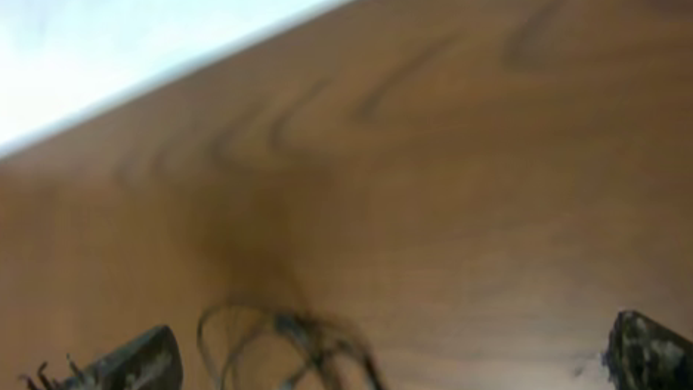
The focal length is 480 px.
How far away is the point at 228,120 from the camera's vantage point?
52.3 cm

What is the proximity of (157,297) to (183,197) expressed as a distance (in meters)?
0.129

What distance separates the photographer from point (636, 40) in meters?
0.286

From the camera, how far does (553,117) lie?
0.316 m

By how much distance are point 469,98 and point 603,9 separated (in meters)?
0.105

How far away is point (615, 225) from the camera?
0.290 m

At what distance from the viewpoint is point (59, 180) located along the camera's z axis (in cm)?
75.8

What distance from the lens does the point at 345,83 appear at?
0.426 metres

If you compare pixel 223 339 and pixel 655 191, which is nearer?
pixel 655 191

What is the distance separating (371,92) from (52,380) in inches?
26.73

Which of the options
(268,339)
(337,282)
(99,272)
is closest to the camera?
(337,282)

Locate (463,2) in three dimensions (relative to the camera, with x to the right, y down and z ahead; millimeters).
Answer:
(90, -147, 359)

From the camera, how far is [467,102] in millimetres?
355

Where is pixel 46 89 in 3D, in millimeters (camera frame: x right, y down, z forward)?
(-363, -128, 604)

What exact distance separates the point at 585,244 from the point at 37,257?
814 mm

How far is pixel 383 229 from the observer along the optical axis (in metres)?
0.397

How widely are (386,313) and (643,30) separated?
274mm

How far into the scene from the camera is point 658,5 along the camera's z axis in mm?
279

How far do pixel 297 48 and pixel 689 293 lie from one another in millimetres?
374

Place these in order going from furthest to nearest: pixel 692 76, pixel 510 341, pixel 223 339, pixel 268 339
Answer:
1. pixel 223 339
2. pixel 268 339
3. pixel 510 341
4. pixel 692 76

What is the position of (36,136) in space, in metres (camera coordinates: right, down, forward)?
(-0.495, -0.093, 0.799)

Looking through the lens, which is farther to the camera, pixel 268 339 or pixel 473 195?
pixel 268 339

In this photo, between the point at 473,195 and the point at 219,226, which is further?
the point at 219,226
